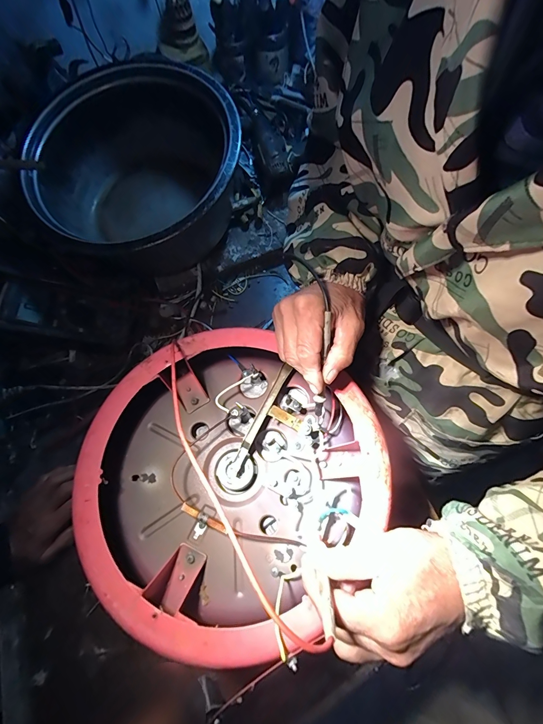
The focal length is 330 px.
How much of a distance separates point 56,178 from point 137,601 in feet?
2.165

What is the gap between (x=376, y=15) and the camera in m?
0.230

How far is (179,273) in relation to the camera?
64.0 centimetres

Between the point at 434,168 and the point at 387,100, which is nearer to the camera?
the point at 434,168

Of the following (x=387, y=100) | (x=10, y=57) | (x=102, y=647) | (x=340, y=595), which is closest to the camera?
(x=387, y=100)

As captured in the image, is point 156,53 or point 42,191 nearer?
point 42,191

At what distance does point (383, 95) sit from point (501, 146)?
3.50 inches

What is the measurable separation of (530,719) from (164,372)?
1.574 m

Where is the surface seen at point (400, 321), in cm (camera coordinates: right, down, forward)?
(14.4, -4.5, 37.3)

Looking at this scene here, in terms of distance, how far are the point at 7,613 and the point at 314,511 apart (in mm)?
488

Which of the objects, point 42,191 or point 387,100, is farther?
point 42,191

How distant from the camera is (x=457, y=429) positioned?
37.5 cm

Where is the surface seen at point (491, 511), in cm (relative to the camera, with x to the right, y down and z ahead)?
(17.5, 11.9, 26.6)

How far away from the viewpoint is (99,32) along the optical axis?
652mm

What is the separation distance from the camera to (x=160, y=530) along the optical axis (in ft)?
1.169

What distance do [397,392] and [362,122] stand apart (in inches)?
10.95

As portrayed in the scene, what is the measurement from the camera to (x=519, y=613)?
209mm

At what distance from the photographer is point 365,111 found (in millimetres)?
236

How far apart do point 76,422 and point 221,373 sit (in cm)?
30.5

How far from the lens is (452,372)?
351 mm

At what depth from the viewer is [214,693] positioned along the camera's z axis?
0.266 m

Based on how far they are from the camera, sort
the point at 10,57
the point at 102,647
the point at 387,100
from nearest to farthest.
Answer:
the point at 387,100 → the point at 102,647 → the point at 10,57

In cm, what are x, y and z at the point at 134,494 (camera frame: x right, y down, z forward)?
(-15.3, 14.7, 37.2)
